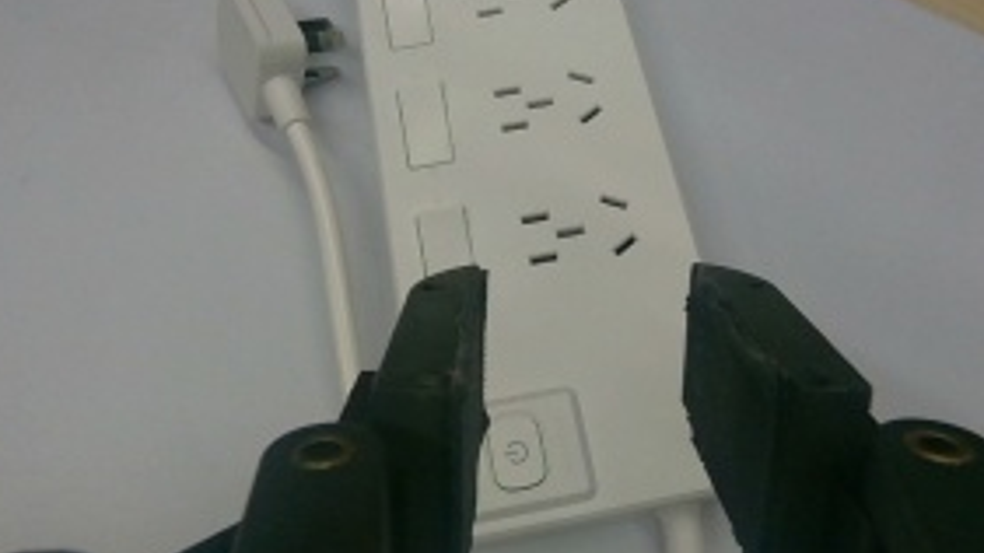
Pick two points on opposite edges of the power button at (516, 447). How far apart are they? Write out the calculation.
Physical size: about 1.8 cm
Opposite edges: (516, 414), (516, 488)
Size in pixels = 488 - 414 = 74 px
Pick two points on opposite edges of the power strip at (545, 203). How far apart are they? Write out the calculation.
Physical size: about 8.3 cm
Opposite edges: (391, 229), (674, 182)
Size in pixels = sqrt((674 - 391)^2 + (229 - 182)^2) = 287 px
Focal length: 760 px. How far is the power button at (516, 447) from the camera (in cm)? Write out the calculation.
Depth = focal length * physical size / size in pixels = 760 * 1.8 / 74 = 18.5 cm
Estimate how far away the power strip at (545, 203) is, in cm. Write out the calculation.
Depth = focal length * physical size / size in pixels = 760 * 8.3 / 287 = 22.0 cm
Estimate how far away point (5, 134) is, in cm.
26.4
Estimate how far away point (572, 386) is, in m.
0.199
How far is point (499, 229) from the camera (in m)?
0.217
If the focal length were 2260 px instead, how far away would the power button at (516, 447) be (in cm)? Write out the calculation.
Depth = focal length * physical size / size in pixels = 2260 * 1.8 / 74 = 55.0 cm
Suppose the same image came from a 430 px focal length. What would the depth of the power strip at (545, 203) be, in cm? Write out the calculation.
Depth = focal length * physical size / size in pixels = 430 * 8.3 / 287 = 12.4 cm
